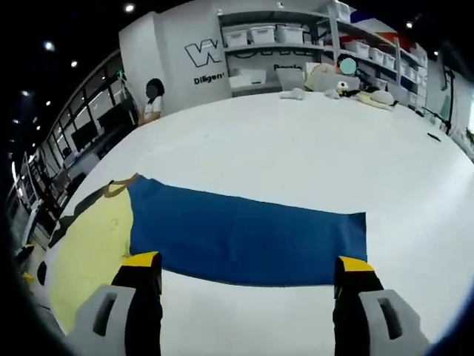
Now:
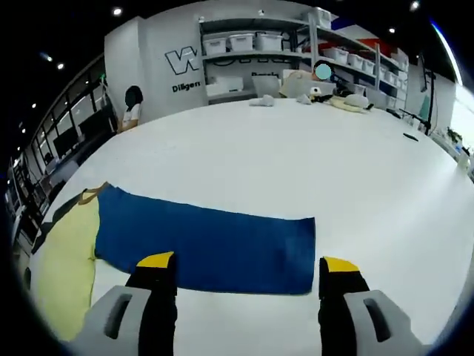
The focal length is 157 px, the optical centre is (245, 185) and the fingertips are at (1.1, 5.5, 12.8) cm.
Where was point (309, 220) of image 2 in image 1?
[360, 215]
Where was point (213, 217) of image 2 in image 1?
[260, 210]
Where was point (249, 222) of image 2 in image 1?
[300, 216]
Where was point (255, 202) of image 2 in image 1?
[294, 195]
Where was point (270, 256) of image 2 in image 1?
[322, 250]
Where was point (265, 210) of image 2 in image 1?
[309, 202]
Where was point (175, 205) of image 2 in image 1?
[220, 197]
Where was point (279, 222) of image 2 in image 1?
[330, 215]
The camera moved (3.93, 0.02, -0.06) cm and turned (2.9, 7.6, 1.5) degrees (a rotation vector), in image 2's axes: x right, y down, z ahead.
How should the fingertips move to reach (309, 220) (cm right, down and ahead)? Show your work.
Same point in image 1: (360, 215)
Lens distortion: too large to triangulate
Depth by eye ~ 17.4 cm
Right of the camera ~ 7.8 cm
Down from the camera ~ 4.2 cm
From the fingertips = (right, down, depth) - fingertips = (7.8, 4.2, 17.4) - (1.1, 5.5, 12.8) = (6.7, -1.3, 4.6) cm
Between the fingers? no
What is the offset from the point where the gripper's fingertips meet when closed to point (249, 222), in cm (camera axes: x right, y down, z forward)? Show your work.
Same point in image 1: (300, 216)
Lens distortion: too large to triangulate
Depth by eye ~ 18.5 cm
Right of the camera ~ 0.6 cm
Down from the camera ~ 4.5 cm
From the fingertips = (right, down, depth) - fingertips = (0.6, 4.5, 18.5) - (1.1, 5.5, 12.8) = (-0.5, -1.0, 5.7) cm
Between the fingers? no
